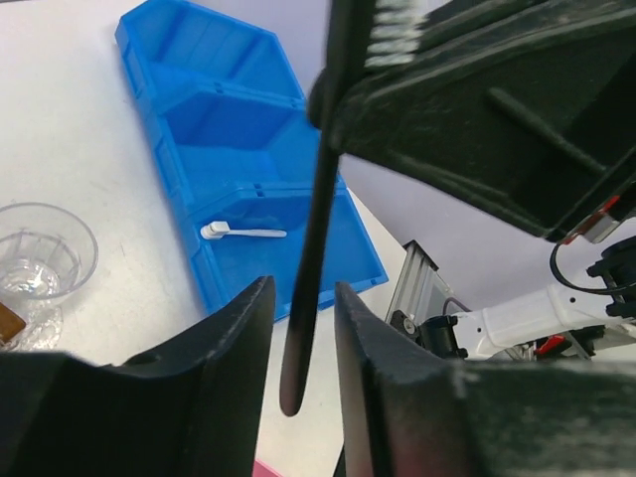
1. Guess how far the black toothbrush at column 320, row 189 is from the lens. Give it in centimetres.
Around 9.4 cm.
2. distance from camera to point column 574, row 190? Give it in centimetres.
Around 11.0 cm.
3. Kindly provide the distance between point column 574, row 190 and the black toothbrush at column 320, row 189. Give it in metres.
Around 0.075 m.
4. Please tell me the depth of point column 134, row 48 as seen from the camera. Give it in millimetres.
Around 514 mm.
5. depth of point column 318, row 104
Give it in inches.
Around 3.3 in.
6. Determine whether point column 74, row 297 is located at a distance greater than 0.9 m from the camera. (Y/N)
N.
